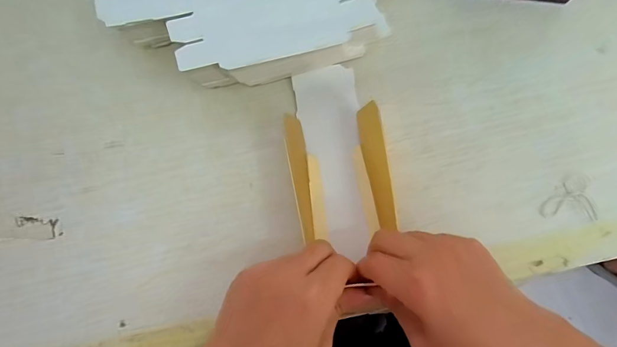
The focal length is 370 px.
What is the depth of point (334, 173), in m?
0.264
